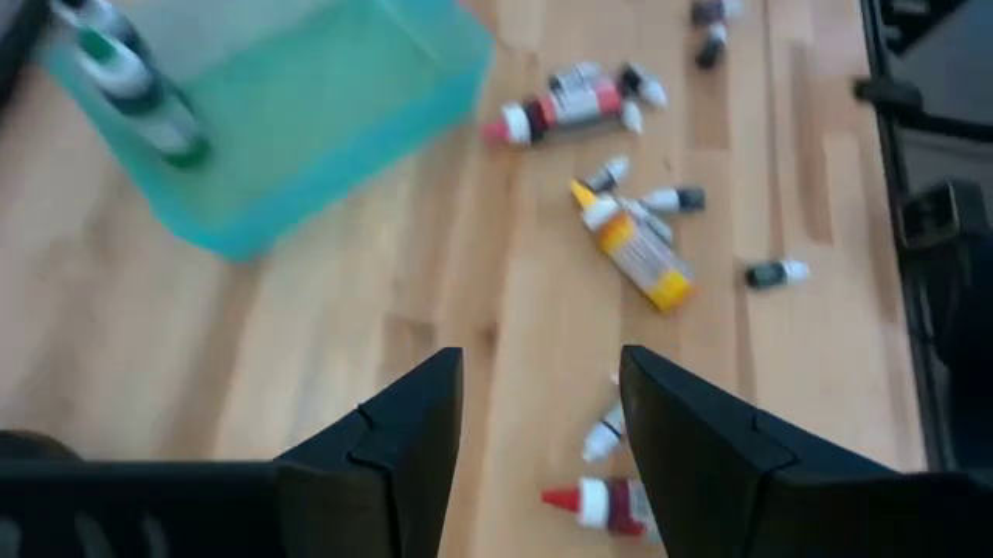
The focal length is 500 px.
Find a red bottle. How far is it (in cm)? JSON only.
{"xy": [605, 501], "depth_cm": 31.2}
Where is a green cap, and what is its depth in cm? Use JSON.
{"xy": [98, 47], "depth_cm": 29.4}
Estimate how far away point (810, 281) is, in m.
0.410
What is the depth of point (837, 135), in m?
0.465
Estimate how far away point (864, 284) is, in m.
0.415
